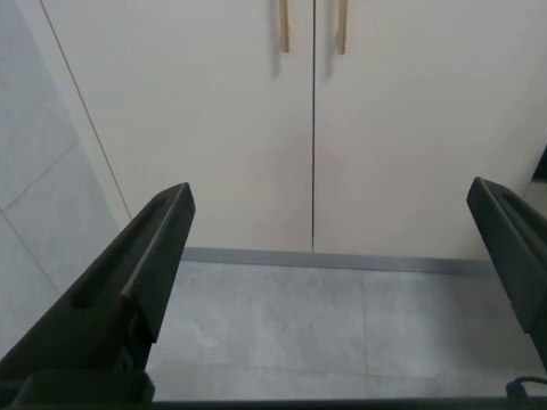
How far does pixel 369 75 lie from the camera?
575 millimetres

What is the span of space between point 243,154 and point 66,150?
1.042ft

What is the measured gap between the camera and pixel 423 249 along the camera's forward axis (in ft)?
2.677

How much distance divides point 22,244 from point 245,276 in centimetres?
50.7

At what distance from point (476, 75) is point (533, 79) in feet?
0.292

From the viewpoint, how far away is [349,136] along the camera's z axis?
0.652 metres

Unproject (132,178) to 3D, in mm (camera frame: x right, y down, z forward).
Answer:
(-286, -55, 781)

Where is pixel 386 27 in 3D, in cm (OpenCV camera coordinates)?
(16.6, -25.9, 52.5)

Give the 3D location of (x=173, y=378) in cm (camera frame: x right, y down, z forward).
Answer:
(-20.6, 36.2, 77.8)

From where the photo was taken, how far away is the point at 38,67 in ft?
2.046

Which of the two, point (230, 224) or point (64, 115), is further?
point (230, 224)

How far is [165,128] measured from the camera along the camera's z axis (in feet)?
2.271

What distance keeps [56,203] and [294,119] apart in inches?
17.61

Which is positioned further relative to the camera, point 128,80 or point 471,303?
point 471,303

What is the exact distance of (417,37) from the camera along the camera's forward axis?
52.6cm

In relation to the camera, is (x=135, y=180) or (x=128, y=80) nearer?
(x=128, y=80)

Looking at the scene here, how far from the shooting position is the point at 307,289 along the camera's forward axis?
92.9 cm

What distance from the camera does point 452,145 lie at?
24.92 inches

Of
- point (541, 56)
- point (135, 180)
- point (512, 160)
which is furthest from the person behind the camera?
point (135, 180)

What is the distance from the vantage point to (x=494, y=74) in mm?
543

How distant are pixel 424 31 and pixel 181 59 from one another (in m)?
0.376

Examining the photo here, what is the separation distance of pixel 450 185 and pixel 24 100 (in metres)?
0.745

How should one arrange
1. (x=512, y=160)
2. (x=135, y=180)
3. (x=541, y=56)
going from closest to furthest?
(x=541, y=56)
(x=512, y=160)
(x=135, y=180)
